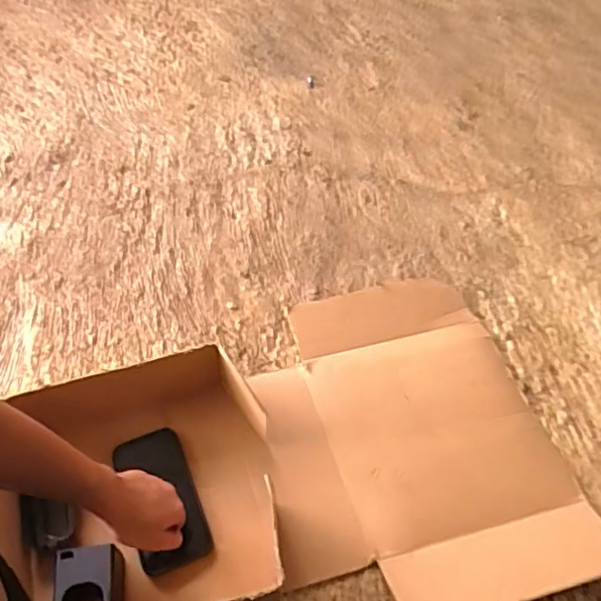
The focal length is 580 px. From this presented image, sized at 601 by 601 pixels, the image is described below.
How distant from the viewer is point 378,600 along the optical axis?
0.591m

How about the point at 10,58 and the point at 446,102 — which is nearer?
the point at 446,102

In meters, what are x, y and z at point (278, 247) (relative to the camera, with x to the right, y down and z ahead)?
(-0.037, -0.079, 0.852)

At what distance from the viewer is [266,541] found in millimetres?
601

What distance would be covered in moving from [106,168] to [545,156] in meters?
0.712

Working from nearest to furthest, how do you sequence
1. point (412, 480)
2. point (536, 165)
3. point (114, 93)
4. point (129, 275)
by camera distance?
1. point (412, 480)
2. point (129, 275)
3. point (536, 165)
4. point (114, 93)

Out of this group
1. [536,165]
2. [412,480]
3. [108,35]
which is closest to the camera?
[412,480]

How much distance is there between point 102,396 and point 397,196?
0.532 meters

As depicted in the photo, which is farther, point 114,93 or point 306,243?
point 114,93

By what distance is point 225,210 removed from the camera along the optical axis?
88.8cm

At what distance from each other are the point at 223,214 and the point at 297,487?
1.418 ft

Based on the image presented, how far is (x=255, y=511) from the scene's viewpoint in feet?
2.022

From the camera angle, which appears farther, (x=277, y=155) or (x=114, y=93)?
(x=114, y=93)

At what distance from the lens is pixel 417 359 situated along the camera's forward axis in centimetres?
73.4

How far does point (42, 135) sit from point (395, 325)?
71.3 cm

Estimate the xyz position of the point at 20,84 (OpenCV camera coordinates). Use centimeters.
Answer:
(-55.4, -42.5, 108.7)

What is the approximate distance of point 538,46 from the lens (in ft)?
3.679

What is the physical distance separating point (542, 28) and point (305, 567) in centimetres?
106.2

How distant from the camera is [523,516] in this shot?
640 mm

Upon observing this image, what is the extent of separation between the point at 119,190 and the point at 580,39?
892mm

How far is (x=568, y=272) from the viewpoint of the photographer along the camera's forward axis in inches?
32.87

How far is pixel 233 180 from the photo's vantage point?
93.3 cm

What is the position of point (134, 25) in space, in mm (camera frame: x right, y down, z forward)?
(-362, -593, 1214)
